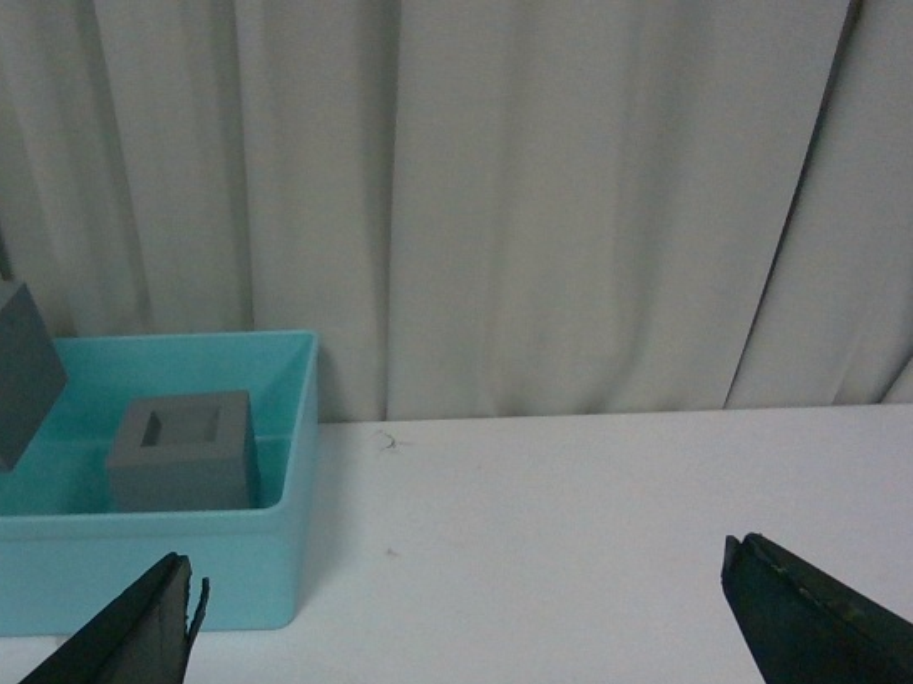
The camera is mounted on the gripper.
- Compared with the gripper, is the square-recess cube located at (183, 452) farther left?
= yes
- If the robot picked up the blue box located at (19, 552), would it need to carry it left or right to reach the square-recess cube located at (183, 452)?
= right
